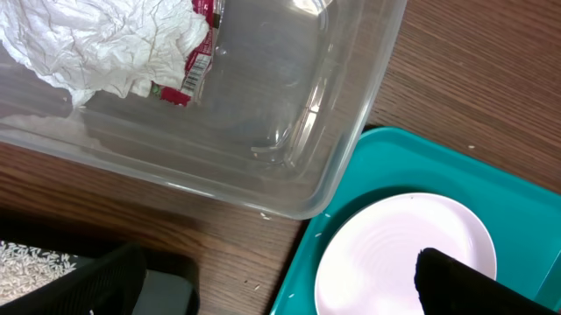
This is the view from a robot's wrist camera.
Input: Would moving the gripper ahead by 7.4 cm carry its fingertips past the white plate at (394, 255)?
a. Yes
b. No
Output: b
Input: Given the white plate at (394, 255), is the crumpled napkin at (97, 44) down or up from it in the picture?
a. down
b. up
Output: b
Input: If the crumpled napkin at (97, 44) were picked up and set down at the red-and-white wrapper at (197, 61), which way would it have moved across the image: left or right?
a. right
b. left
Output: a
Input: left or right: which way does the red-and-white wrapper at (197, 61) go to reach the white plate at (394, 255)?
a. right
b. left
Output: a
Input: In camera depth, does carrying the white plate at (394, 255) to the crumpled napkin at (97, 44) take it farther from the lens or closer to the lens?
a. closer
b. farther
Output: a
